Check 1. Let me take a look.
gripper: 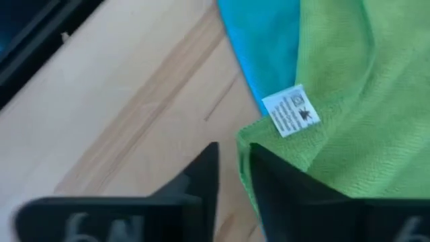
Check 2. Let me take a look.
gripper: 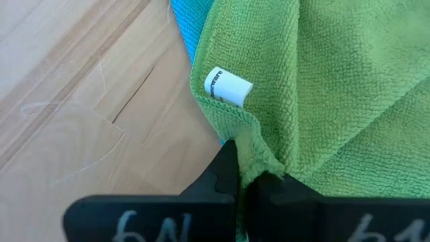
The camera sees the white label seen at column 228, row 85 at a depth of 110 mm.
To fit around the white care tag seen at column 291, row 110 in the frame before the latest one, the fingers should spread 25 mm.
